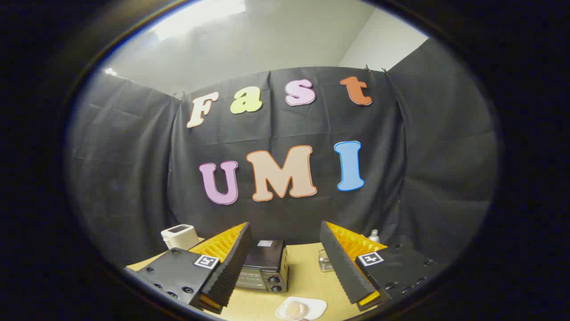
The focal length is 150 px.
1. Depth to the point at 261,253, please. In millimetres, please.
approximately 411 mm
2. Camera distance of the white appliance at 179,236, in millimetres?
approximately 518 mm
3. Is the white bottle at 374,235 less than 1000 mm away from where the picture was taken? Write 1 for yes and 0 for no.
1
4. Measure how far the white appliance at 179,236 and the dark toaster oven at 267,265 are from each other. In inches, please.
approximately 21.9 in
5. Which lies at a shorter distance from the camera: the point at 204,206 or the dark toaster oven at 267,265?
the dark toaster oven at 267,265
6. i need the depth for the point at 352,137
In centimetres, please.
approximately 77.1 cm
